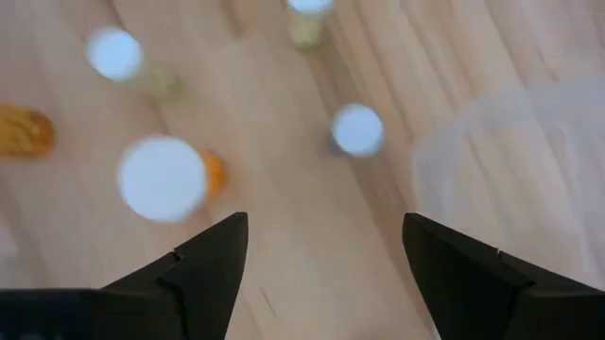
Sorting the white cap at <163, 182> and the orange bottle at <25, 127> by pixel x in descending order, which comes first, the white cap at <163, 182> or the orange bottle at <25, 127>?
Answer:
the white cap
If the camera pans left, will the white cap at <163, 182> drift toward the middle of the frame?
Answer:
yes
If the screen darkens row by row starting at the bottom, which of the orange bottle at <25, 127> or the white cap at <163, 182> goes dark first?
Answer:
the white cap
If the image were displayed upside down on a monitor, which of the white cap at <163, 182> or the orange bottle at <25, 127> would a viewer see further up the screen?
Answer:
the white cap
